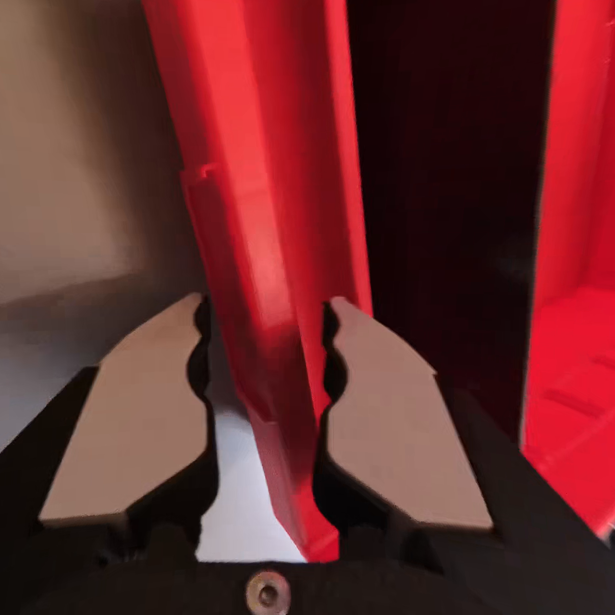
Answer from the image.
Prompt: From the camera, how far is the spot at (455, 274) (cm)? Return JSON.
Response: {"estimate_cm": 14.4}

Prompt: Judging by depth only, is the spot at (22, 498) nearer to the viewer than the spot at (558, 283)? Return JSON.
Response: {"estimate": true}

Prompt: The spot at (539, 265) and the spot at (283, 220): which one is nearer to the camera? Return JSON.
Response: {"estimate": "spot at (283, 220)"}

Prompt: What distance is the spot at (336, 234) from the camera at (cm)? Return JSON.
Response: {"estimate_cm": 17.2}

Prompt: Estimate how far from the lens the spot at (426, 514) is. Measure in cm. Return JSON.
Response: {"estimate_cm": 6.4}

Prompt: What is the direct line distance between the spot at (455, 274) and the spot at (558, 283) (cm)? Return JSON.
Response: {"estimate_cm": 18.6}

